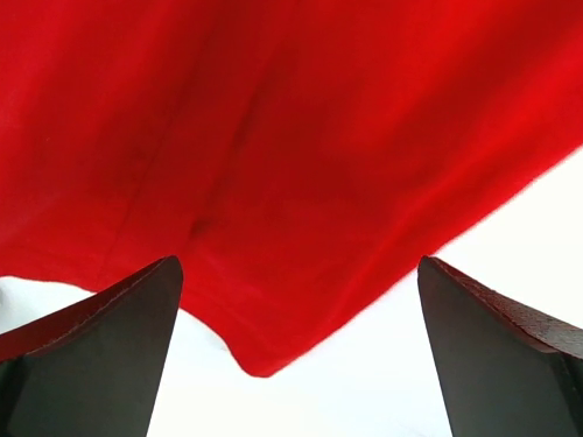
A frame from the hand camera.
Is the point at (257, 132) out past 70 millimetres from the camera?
Yes.
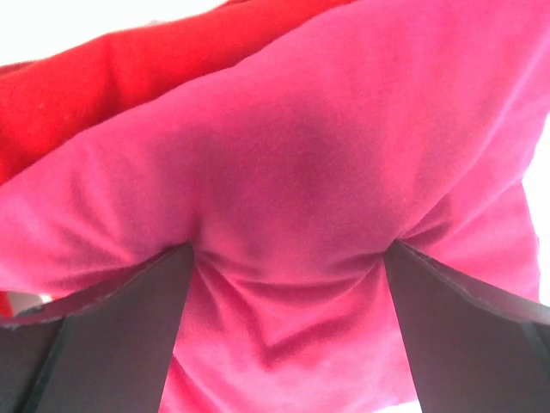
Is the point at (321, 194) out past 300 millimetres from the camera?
No.
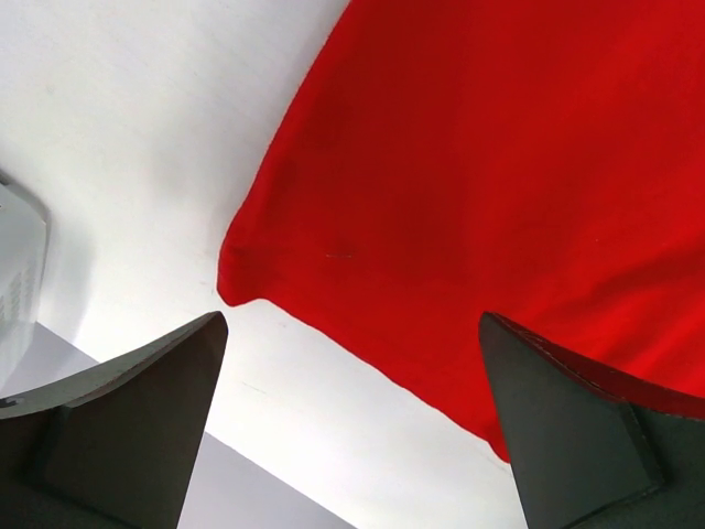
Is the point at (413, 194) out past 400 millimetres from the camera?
No.
